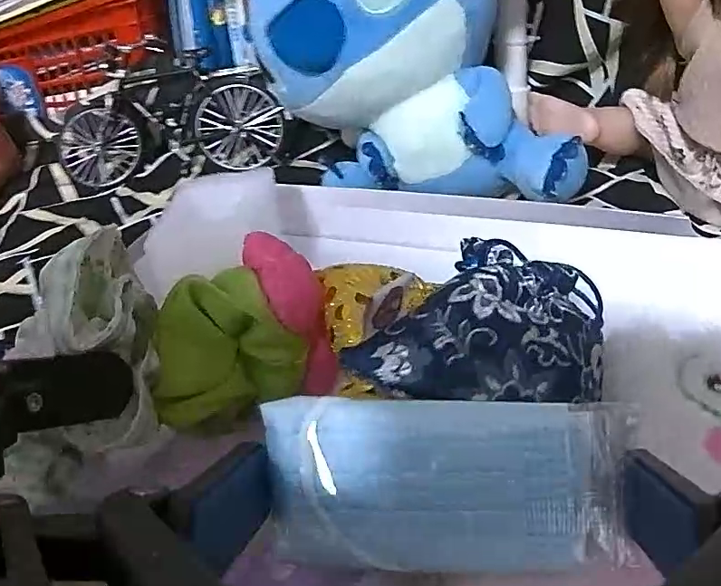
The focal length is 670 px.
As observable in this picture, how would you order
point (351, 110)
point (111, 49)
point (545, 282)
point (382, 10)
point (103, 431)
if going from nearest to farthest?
1. point (103, 431)
2. point (545, 282)
3. point (382, 10)
4. point (351, 110)
5. point (111, 49)

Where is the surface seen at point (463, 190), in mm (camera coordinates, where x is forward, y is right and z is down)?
(353, 54, -54)

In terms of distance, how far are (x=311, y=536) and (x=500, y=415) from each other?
0.04 meters

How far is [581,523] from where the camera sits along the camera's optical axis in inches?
4.66

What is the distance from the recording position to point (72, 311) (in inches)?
6.79

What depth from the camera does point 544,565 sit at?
120 mm

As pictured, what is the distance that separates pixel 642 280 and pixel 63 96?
0.48 meters

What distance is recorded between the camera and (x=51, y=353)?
0.569 feet

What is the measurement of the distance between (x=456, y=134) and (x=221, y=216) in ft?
0.42

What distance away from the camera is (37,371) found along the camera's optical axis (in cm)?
15.5

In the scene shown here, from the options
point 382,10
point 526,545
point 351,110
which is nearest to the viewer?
point 526,545

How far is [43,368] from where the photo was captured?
157 millimetres

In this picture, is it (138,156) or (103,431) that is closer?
(103,431)

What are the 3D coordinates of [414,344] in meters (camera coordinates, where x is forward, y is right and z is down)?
(0.182, 0.014, 0.014)

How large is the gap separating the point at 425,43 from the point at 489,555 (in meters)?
0.26

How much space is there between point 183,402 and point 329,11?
0.687 feet

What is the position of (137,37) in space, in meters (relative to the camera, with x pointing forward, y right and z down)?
(0.463, -0.171, -0.189)

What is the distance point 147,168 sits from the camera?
19.49 inches

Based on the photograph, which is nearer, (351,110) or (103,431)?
(103,431)

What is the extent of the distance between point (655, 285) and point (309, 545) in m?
0.21

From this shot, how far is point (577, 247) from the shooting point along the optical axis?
0.969ft

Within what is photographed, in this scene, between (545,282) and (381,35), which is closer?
(545,282)

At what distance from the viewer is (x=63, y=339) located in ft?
0.56
